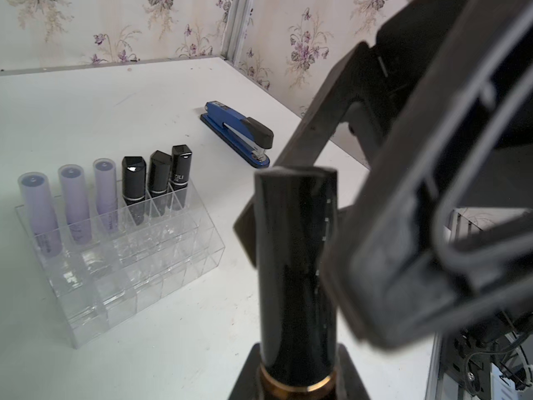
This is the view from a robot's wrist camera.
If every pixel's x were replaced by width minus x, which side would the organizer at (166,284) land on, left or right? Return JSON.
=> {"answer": "right"}
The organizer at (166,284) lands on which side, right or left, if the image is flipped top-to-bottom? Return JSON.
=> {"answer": "left"}
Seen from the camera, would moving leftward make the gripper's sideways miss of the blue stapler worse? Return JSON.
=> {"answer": "no"}
